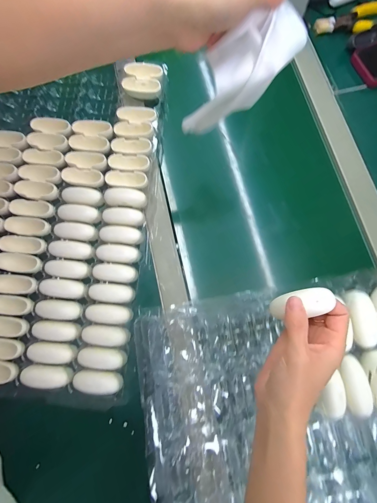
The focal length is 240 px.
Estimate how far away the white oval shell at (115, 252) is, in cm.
38.5
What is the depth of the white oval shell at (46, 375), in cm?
34.6
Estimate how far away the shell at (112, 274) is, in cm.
37.7
